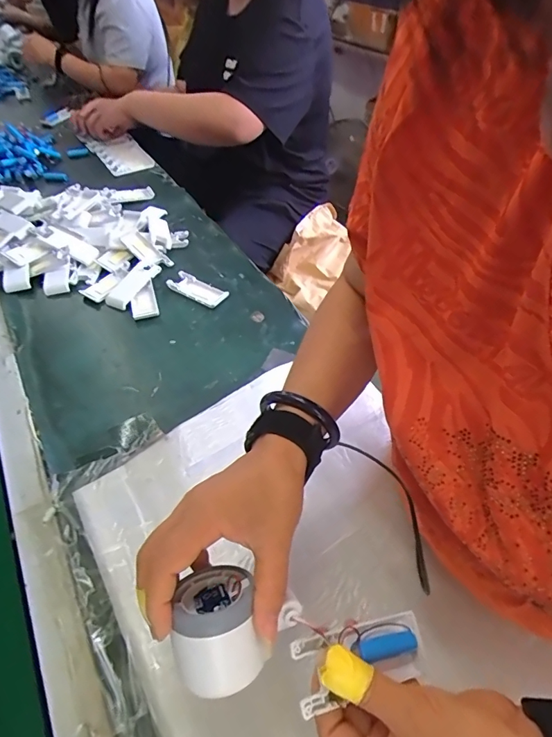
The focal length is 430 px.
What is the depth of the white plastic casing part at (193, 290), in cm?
72.0
